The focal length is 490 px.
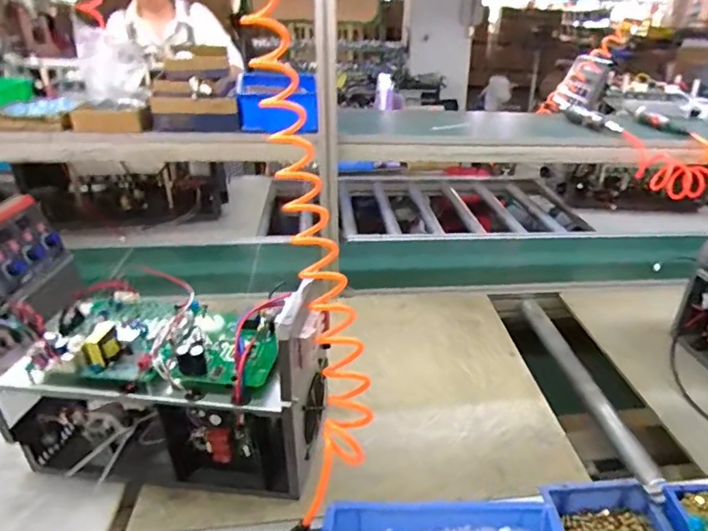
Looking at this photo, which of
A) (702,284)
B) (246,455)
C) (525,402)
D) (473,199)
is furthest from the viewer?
(473,199)

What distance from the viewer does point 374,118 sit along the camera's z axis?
1.401 m

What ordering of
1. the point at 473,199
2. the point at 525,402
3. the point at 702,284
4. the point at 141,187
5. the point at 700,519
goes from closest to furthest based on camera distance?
the point at 700,519 < the point at 525,402 < the point at 702,284 < the point at 141,187 < the point at 473,199

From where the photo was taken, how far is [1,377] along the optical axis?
704 millimetres

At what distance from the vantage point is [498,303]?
4.178ft

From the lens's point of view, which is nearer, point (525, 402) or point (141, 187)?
point (525, 402)

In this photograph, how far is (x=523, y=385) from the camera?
0.948 m

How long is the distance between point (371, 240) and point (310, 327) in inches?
34.14

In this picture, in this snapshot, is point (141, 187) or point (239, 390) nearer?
point (239, 390)

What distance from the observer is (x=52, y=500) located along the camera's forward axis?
74.0cm

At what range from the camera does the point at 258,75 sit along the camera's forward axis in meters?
1.269

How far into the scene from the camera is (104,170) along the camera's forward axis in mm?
1438

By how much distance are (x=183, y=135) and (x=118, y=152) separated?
0.126 meters

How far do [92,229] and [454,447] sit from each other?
1169 millimetres

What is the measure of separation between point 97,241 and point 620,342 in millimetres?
1374

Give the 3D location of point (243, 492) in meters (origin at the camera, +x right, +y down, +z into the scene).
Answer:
(-0.160, 0.338, 0.751)

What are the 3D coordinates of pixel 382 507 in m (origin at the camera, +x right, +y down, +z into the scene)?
(0.040, 0.314, 0.637)

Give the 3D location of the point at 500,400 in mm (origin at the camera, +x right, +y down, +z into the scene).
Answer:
(284, 260, 921)

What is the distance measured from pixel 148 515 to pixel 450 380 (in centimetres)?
55.2

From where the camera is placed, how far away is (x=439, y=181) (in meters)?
2.172

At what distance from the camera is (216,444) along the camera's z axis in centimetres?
72.7

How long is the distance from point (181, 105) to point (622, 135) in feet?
3.224

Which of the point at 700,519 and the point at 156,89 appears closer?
the point at 700,519
